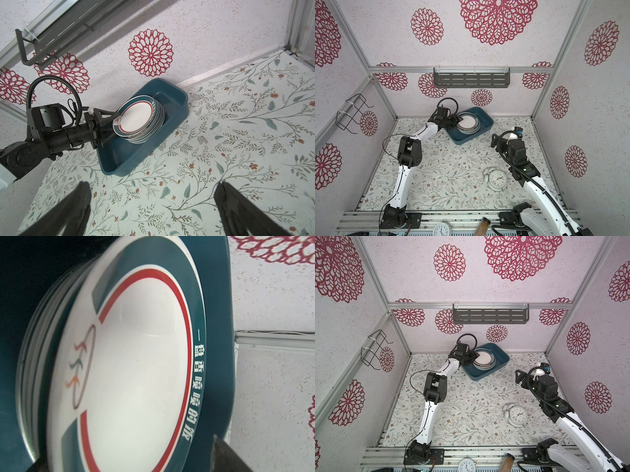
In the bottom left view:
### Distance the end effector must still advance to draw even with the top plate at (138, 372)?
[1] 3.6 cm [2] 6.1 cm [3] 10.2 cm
2

